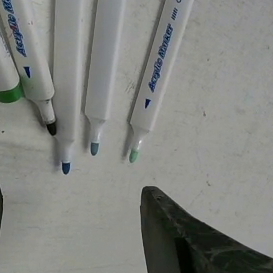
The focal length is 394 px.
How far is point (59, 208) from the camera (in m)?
0.205
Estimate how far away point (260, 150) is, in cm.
29.6
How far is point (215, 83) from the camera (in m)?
0.237
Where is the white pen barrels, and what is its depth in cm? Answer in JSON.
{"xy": [168, 46], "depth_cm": 19.1}
